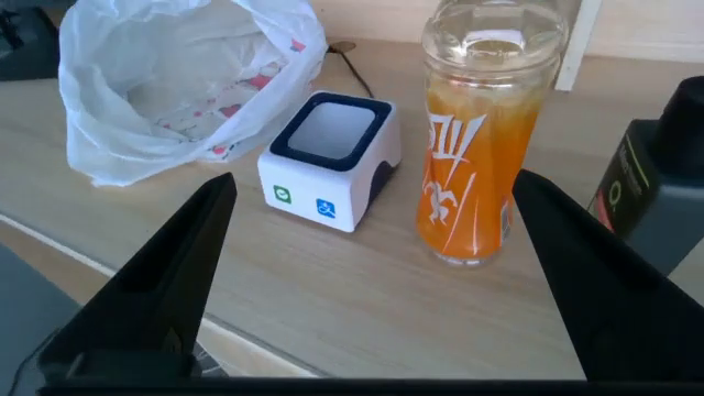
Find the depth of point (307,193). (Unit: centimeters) Maybe 29.6 centimeters.
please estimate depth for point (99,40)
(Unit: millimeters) 485 millimeters.
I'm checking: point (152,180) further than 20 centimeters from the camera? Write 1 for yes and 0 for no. 1
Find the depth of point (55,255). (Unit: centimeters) Approximately 33.2 centimeters.
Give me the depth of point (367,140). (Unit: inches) About 11.7 inches from the camera.
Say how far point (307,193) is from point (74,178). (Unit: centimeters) Approximately 30.5 centimeters.
